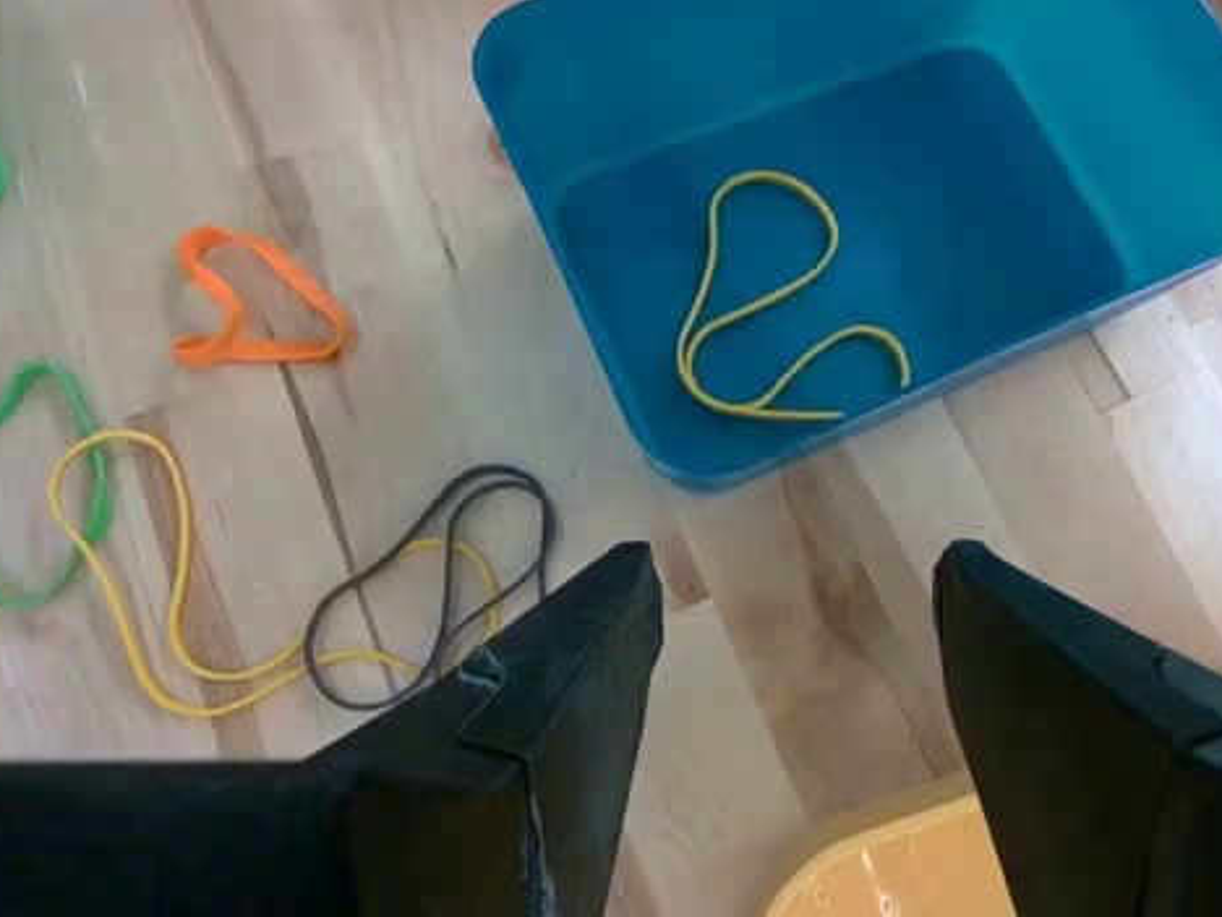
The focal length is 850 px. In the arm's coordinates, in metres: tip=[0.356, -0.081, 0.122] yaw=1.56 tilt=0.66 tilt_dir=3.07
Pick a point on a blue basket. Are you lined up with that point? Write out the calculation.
Blue basket: at (1027, 121)
Going straight down, the gripper lands at: (743, 649)
Offset right in the picture ≈ 0.095 m
Offset up in the picture ≈ 0.172 m
Picture right, in the arm's axes = (cos(yaw), sin(yaw)) = (cos(1.56), sin(1.56)) = (0.011, 1.000)
Picture up, in the arm's axes = (-sin(yaw), cos(yaw)) = (-1.000, 0.011)
Move = offset right · picture right + offset up · picture up = 0.095 · (0.011, 1.000) + 0.172 · (-1.000, 0.011) = (-0.171, 0.097) m
Goal = tip + move = (0.356, -0.081) + (-0.171, 0.097) = (0.185, 0.016) m
Distance to move = √((-0.171)² + 0.097²) = 0.197 m
Lined up (within 0.02 m)? 0.197 ≥ 0.02, so no
